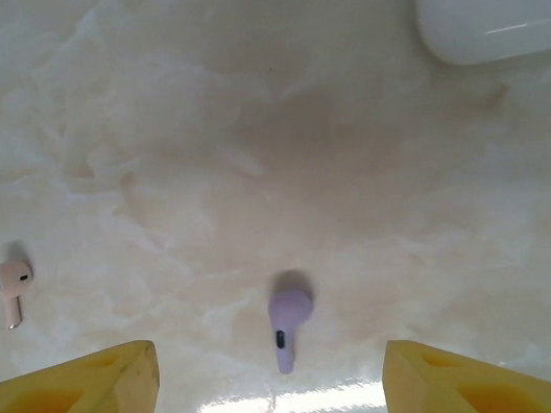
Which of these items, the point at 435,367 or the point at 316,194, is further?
the point at 316,194

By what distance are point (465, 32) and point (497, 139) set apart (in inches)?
1.46

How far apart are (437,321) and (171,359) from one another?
106 mm

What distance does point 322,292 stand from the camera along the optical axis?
0.502 feet

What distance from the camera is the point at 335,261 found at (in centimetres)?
15.0

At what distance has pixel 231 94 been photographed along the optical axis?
0.149 m

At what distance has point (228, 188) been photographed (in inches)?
6.09

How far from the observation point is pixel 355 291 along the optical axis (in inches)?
5.92

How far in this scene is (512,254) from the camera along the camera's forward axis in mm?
138

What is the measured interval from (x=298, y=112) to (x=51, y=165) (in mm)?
105

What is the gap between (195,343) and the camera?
166 mm

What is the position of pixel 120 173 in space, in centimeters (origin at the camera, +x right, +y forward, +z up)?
(-6.2, 16.3, 1.3)

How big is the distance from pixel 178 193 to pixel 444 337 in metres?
0.111

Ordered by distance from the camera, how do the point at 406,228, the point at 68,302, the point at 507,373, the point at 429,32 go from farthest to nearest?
the point at 68,302 > the point at 406,228 > the point at 429,32 > the point at 507,373

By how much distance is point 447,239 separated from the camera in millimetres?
142

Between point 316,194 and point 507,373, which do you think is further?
point 316,194

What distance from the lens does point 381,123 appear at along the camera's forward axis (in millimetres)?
141

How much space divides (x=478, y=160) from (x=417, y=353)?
80 mm

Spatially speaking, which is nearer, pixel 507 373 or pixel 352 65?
pixel 507 373

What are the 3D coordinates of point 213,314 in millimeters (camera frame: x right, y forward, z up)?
(-25, 163, -43)

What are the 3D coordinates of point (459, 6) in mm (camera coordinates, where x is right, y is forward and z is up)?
(52, 115, 56)

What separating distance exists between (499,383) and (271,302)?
89 millimetres

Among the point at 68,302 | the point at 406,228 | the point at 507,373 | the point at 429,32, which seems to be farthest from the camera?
the point at 68,302
